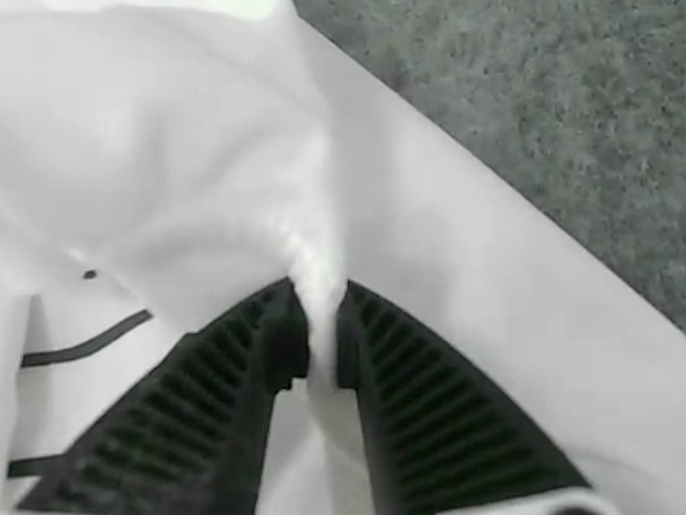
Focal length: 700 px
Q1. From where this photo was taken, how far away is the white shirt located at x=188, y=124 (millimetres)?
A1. 149 mm or so.

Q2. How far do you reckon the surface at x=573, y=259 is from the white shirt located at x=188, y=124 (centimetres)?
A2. They're about 8.6 cm apart.

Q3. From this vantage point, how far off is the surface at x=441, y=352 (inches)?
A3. Roughly 4.3 in.

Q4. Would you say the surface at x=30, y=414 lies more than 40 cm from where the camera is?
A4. nope

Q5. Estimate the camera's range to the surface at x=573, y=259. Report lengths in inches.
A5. I'd estimate 5.7 in.

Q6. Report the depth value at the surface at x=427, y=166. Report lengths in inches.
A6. Roughly 6.0 in.

